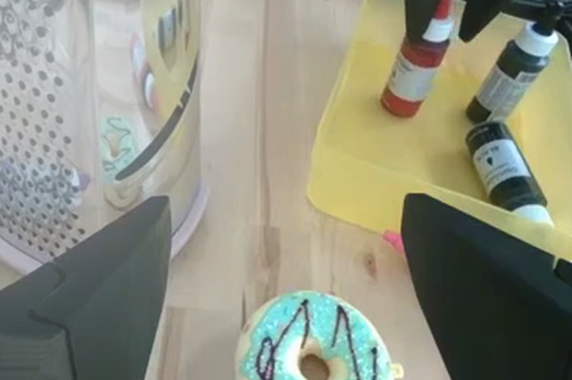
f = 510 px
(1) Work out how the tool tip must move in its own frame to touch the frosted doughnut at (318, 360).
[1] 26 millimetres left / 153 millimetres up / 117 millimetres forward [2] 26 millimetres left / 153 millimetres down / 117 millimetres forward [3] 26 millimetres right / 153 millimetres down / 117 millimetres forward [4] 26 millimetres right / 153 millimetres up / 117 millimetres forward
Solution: 3
